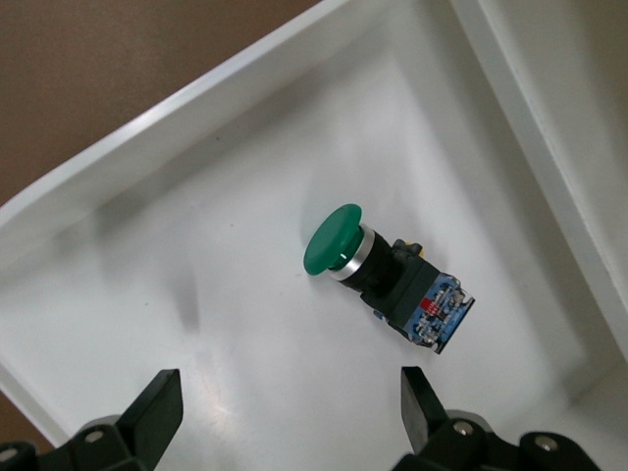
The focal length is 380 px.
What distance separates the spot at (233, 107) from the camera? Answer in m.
~0.171 metres
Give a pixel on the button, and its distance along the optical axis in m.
(383, 276), 0.176 metres
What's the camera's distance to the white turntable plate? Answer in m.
can't see any white turntable plate
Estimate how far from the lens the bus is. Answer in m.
not found
